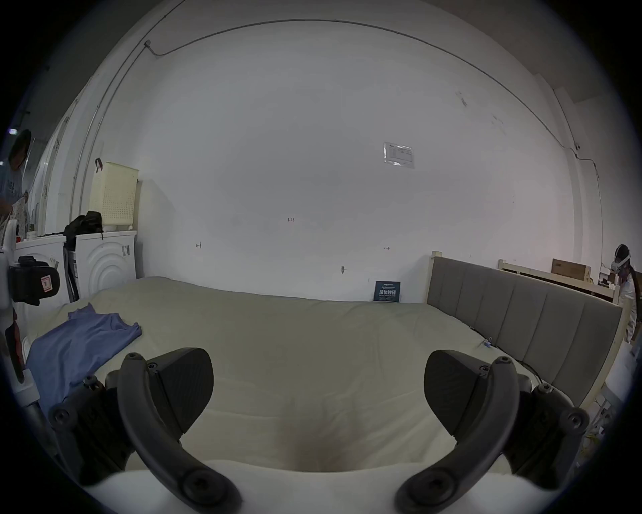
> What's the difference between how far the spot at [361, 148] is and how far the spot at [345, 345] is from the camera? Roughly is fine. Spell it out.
Forty-six centimetres.
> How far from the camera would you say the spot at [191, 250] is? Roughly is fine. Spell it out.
One hundred twelve centimetres.
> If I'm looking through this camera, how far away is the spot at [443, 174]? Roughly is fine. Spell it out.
One hundred eleven centimetres.
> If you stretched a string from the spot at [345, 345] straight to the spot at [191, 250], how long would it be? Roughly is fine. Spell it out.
One hundred sixteen centimetres.
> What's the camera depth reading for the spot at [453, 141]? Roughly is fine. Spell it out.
One hundred eight centimetres.
